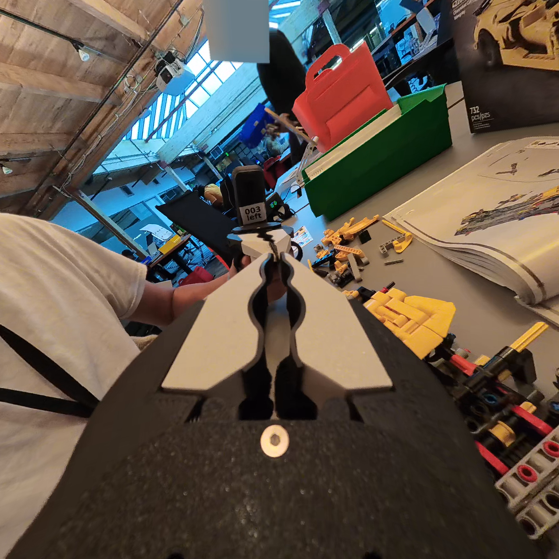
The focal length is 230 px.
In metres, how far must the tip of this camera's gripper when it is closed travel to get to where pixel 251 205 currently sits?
0.23

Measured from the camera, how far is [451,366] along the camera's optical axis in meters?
0.15

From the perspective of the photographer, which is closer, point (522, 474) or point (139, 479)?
point (139, 479)

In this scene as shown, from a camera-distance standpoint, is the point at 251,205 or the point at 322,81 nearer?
the point at 251,205

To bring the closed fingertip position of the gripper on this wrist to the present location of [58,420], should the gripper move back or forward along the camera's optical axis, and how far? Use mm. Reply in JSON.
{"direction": "forward", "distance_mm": 102}

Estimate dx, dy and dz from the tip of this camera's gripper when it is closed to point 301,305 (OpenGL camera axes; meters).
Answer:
(0.010, -0.026, 0.058)

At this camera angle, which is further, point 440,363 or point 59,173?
point 59,173

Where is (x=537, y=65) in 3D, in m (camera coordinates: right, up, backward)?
(0.321, 0.267, -0.292)

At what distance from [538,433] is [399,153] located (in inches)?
18.48

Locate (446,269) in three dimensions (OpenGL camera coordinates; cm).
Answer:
(17.5, 1.0, -24.5)

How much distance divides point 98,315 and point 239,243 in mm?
246

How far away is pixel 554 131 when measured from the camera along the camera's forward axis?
0.30 meters

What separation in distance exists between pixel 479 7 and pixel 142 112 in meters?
5.68

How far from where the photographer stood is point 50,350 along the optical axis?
0.27 meters

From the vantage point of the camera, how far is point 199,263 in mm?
4465

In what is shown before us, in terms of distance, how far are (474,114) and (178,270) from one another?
4370 mm

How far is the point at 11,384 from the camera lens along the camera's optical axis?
0.24 m

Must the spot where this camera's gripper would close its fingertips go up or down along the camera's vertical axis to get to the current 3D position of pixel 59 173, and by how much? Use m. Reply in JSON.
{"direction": "up", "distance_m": 2.077}

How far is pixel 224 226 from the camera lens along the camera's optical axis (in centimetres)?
134.8

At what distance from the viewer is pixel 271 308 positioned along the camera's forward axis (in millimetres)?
407

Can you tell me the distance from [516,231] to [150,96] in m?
5.78

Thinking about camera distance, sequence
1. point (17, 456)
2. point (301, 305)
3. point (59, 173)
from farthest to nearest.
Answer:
point (59, 173), point (17, 456), point (301, 305)

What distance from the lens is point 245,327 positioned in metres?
0.08

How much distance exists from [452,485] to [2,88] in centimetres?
471.3

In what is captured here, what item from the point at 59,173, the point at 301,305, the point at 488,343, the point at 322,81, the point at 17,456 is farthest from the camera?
the point at 59,173

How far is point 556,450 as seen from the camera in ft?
0.34

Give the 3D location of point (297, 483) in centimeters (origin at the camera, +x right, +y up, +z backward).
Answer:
(0.3, -3.8, -4.4)
